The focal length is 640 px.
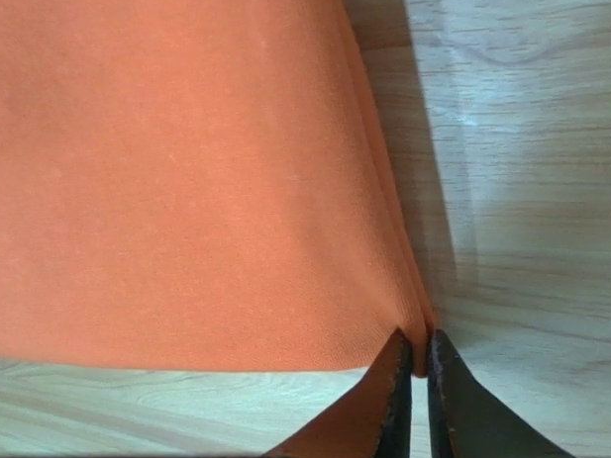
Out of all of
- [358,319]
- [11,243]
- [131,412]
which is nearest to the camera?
[358,319]

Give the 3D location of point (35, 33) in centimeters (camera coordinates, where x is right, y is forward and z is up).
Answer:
(-5.8, 15.4, 4.2)

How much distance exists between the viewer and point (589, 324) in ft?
0.405

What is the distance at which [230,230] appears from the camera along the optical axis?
15.4cm

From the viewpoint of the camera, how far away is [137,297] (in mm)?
180

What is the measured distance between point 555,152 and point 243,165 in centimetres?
6.6

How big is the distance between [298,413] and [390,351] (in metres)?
0.072

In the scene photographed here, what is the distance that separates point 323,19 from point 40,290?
124 millimetres

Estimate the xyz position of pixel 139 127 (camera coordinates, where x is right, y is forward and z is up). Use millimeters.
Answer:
(-36, 153, 23)

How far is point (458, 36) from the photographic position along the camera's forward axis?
112 millimetres

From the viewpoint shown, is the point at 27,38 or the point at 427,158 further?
the point at 27,38

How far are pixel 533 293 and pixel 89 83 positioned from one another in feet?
0.354

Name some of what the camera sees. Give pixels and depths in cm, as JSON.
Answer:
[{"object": "cloth", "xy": [83, 146], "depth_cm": 16.4}]

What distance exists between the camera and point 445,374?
10.7 cm

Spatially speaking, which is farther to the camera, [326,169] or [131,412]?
[131,412]

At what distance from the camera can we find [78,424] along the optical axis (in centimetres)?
25.8

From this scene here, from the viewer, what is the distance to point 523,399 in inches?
5.57

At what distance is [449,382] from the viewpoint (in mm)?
104
